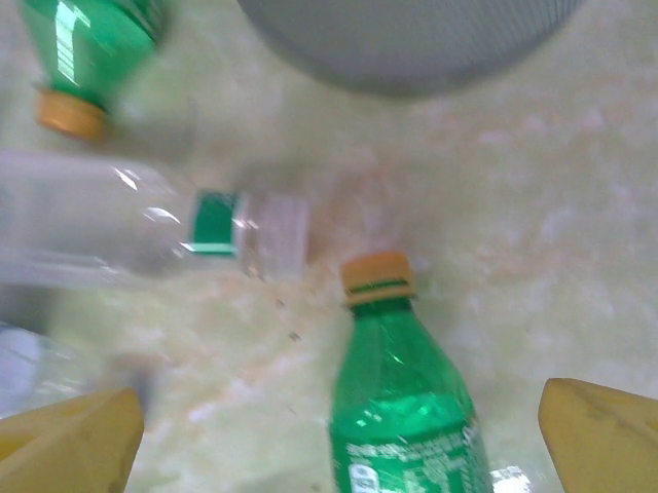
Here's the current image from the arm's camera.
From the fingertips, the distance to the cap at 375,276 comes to 86 mm.
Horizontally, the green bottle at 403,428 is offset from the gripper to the right.
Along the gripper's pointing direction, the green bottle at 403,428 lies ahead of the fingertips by 28 mm.
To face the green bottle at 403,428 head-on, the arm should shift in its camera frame down.
